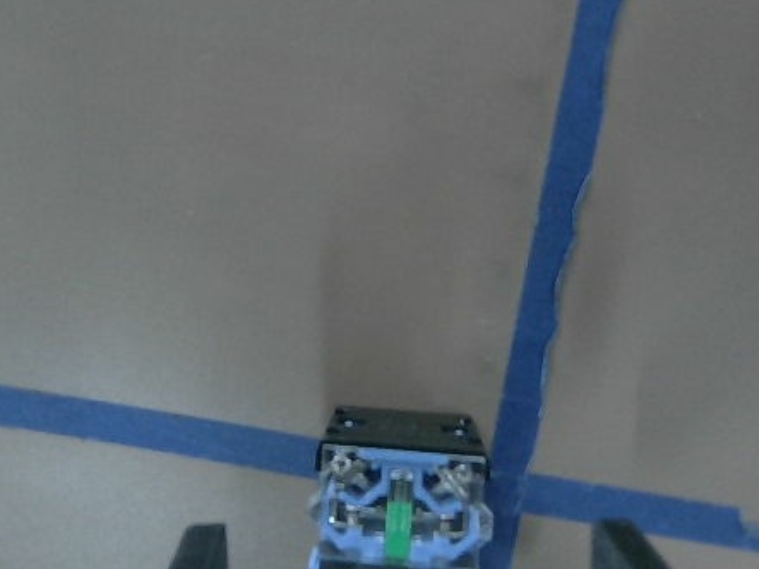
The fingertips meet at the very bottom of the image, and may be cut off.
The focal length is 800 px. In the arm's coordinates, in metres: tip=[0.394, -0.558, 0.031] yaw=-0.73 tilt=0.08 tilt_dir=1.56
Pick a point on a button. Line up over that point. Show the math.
Button: pixel (400, 518)
Where the gripper would land: (407, 556)
Gap right in the image ≈ -0.002 m
Gap up in the image ≈ 0.008 m
Image right, in the arm's axes = (cos(yaw), sin(yaw)) = (cos(-0.73), sin(-0.73)) = (0.745, -0.667)
Image up, in the arm's axes = (-sin(yaw), cos(yaw)) = (0.667, 0.745)
Move = gap right × image right + gap up × image up = -0.002 × (0.745, -0.667) + 0.008 × (0.667, 0.745) = (0.004, 0.007) m
Goal = tip + move = (0.394, -0.558) + (0.004, 0.007) = (0.398, -0.551) m
Distance to move = √(0.004² + 0.007²) = 0.008 m
Lined up before the move (within 0.02 m)? 0.008 < 0.02, so yes
